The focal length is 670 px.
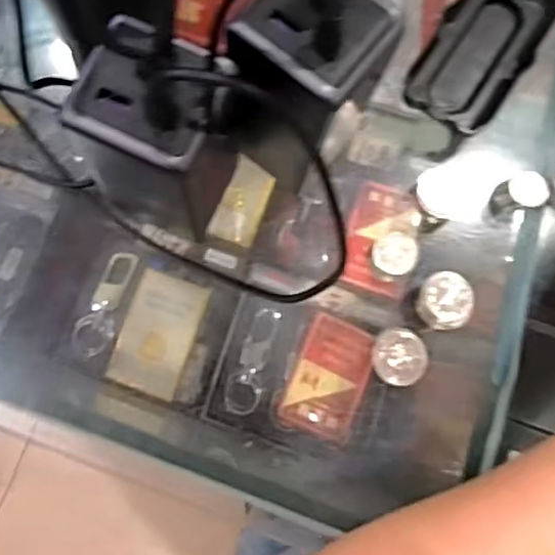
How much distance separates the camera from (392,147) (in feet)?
1.806

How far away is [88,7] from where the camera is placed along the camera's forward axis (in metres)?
0.260

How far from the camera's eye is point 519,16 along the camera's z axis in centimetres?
37.8

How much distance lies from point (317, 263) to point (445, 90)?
21.9 centimetres

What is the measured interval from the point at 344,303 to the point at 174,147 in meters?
0.327

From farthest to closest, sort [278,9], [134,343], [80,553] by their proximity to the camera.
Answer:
1. [80,553]
2. [134,343]
3. [278,9]

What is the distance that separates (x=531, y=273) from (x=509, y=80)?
10.6cm

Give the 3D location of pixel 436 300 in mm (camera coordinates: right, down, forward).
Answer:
(77, 9, 340)

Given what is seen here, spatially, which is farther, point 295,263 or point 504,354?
point 295,263

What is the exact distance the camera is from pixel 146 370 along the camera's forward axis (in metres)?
0.523

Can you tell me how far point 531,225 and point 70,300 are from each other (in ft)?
1.153

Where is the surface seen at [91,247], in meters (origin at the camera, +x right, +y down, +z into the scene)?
(-0.151, -0.026, 0.540)

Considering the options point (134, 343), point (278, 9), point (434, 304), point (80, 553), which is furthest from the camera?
point (80, 553)

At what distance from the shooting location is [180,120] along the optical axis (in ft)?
0.745

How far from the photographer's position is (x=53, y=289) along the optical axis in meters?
0.533

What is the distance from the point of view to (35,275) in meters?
0.523

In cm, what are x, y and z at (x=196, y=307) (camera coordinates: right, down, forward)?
(-6.4, 2.1, 53.0)

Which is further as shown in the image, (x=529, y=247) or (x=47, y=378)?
(x=47, y=378)

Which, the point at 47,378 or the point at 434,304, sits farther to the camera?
the point at 47,378

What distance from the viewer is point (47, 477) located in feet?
4.154

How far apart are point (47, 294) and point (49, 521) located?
863 millimetres

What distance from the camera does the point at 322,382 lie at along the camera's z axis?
533 mm

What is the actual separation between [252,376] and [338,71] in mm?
357
